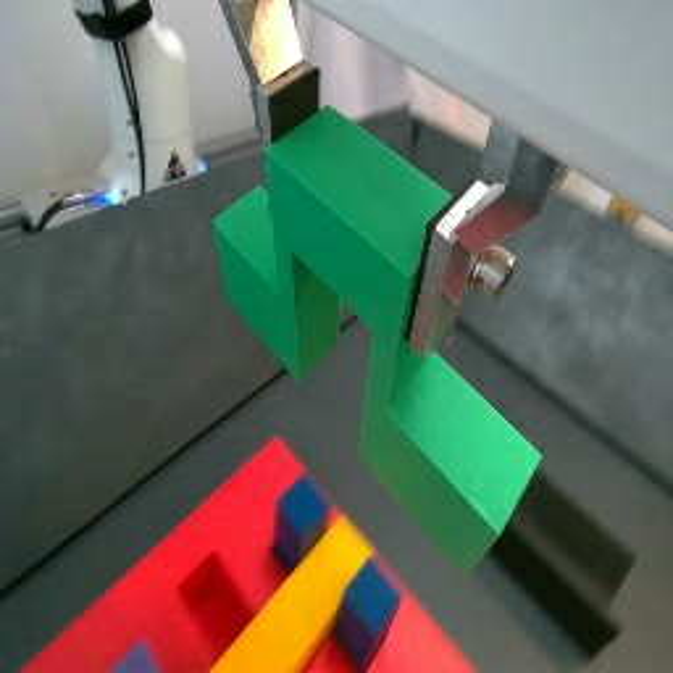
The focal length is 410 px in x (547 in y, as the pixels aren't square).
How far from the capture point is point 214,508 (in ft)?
1.182

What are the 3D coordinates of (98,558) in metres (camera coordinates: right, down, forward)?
(-0.212, 0.152, 0.376)

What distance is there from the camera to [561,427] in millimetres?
545

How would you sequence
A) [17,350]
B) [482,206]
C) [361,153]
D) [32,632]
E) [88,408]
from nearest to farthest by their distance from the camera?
[482,206], [361,153], [32,632], [17,350], [88,408]

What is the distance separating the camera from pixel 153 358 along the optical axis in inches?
17.12

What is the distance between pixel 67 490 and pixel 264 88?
0.370 metres

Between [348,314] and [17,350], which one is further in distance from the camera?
[348,314]

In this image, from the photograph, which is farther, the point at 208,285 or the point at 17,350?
the point at 208,285

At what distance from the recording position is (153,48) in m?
0.505

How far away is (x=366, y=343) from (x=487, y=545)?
1.483ft

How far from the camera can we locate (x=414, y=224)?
0.125m

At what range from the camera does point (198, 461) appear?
0.448m

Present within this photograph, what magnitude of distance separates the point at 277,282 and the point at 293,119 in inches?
2.33

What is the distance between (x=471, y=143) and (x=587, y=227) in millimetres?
205

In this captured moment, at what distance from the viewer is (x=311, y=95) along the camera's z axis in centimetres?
14.5

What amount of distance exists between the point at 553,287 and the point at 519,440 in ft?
1.684

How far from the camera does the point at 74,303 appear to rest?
1.287ft

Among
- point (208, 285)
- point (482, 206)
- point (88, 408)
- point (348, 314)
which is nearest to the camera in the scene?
point (482, 206)

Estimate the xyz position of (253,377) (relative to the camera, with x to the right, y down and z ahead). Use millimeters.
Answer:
(-92, 35, 505)

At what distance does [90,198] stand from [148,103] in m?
0.177

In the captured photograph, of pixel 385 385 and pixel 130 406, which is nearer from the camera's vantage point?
pixel 385 385

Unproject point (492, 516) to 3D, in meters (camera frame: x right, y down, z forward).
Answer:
(0.056, 0.045, 0.140)

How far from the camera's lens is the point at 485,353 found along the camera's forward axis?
2.014 feet
